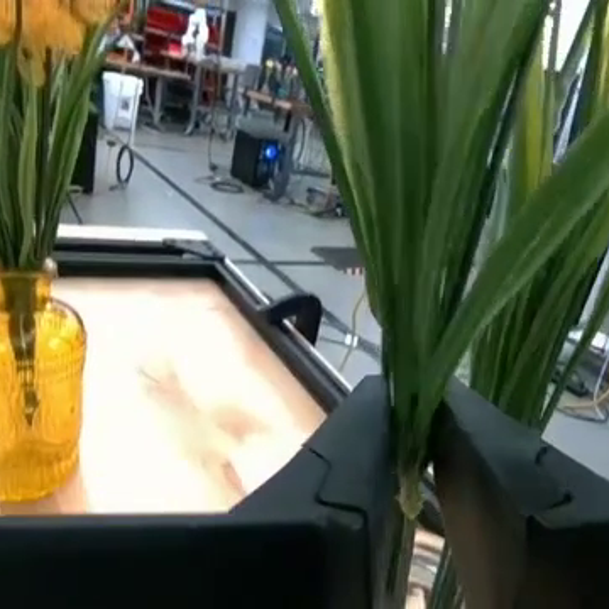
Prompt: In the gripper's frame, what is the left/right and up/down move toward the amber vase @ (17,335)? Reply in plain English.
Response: The gripper should go 18.4 cm to the left and 5.7 cm down.

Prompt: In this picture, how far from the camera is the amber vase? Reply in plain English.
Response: Maybe 28.0 cm.

